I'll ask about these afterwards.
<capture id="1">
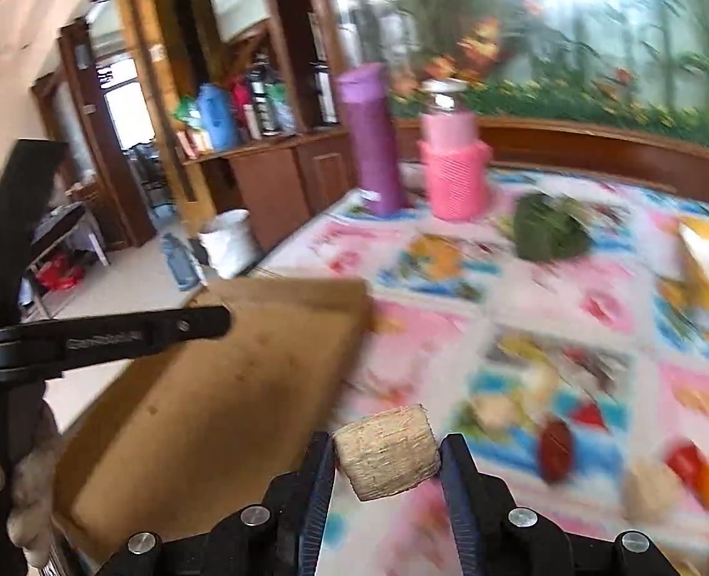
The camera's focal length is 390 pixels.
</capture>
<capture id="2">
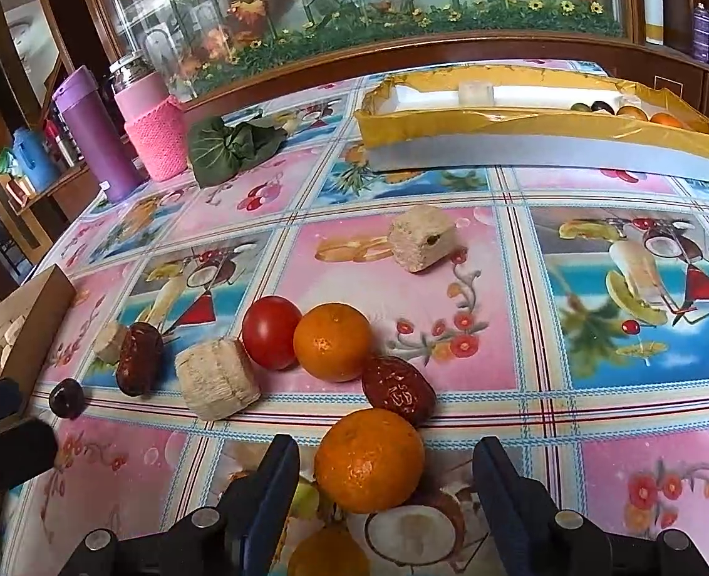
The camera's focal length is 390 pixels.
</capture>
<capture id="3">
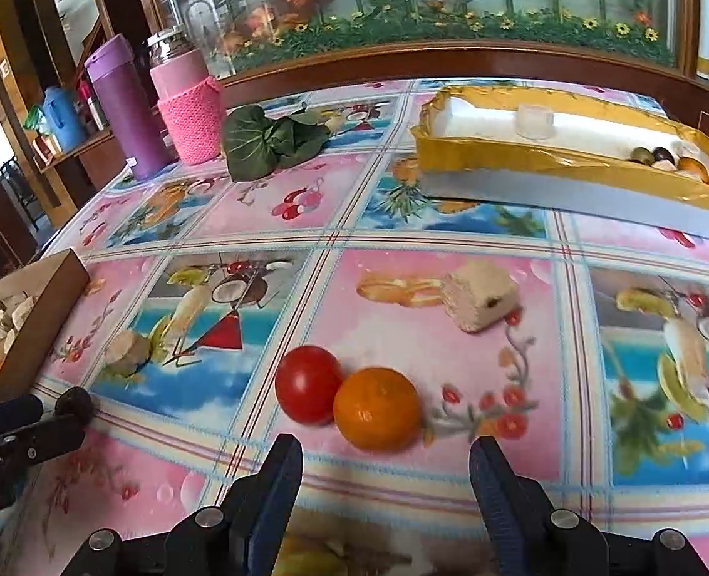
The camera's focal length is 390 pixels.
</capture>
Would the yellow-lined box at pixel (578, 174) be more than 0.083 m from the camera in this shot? yep
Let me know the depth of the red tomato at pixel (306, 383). 0.146 m
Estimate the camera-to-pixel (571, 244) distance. 0.210 m
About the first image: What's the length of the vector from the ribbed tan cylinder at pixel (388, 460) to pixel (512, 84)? 1.417 m
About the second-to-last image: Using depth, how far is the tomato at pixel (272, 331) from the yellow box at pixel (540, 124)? 0.217 m
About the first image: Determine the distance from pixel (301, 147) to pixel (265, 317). 1.286 m
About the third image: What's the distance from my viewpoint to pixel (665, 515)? 0.091 m
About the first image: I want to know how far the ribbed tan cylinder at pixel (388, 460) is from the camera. 0.105 m
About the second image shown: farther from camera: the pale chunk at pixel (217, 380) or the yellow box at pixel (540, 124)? the yellow box
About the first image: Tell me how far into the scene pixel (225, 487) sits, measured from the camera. 0.231 m
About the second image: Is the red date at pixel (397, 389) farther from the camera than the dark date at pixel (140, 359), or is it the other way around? the dark date
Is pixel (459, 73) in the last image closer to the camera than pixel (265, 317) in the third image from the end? nope
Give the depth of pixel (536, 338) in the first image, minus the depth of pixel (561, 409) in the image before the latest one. 0.167 m
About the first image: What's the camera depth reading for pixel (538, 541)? 0.057 m
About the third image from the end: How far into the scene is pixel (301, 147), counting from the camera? 1.516 m
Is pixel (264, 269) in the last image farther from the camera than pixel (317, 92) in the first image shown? nope
